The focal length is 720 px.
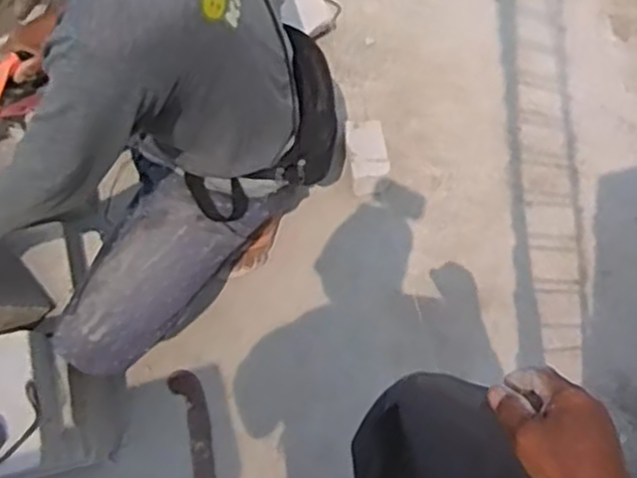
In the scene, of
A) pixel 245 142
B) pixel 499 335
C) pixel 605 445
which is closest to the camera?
pixel 605 445

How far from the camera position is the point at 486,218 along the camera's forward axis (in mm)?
1457

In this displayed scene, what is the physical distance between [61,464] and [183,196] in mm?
458

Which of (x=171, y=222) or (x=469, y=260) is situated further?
(x=469, y=260)

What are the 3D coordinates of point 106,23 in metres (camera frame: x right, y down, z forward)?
(-0.209, -0.214, 0.724)

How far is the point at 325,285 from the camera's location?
1433mm

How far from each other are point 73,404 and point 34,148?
501mm

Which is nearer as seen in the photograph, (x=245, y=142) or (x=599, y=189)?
(x=245, y=142)

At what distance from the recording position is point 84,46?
2.406ft

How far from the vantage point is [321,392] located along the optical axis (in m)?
1.375

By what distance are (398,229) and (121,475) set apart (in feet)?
2.306

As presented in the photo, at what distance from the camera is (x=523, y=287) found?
1.417 m

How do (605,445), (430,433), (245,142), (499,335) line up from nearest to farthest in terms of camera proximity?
(605,445)
(430,433)
(245,142)
(499,335)

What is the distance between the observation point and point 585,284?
1.425m

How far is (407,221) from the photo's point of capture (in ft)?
4.798

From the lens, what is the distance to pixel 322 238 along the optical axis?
1471mm

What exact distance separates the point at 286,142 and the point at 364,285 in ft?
1.475

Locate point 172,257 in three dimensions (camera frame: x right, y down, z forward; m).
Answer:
(-0.227, 0.029, 1.141)

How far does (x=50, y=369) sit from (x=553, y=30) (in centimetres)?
123.1

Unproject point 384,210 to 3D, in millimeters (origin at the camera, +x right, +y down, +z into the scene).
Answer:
(135, -59, 1471)

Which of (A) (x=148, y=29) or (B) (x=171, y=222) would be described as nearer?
(A) (x=148, y=29)

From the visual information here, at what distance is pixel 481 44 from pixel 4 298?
3.577 ft

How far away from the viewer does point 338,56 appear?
159.7cm
